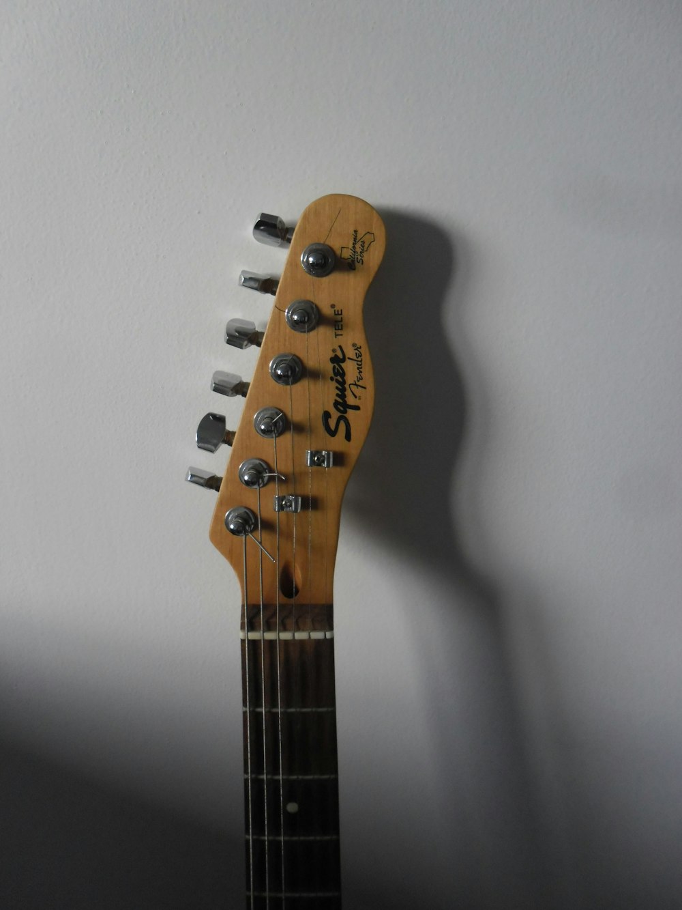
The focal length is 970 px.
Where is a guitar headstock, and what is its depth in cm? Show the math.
Pixel: (300, 405)
Opposite edges: (264, 601), (337, 194)
Apparent span = sqrt((337 - 264)^2 + (601 - 194)^2) = 413 px
Physical span: about 18.3 cm
Distance = focal length * physical span / apparent span = 970 * 18.3 / 413 = 43.0 cm
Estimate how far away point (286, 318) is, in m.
0.422
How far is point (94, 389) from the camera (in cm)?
47.3
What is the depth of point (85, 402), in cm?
47.5
